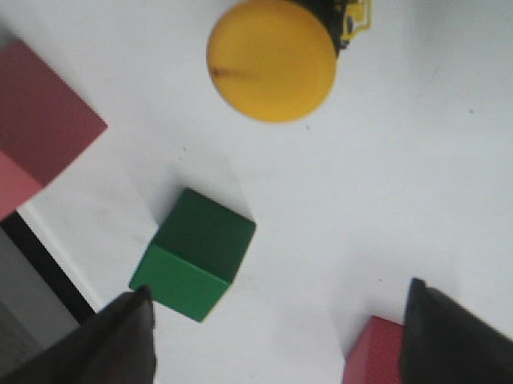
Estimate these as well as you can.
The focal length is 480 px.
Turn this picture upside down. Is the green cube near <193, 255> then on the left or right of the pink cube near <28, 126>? left
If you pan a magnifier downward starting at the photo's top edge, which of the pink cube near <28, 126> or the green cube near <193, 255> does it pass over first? the pink cube
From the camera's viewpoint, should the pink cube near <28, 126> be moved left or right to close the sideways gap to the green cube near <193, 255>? right
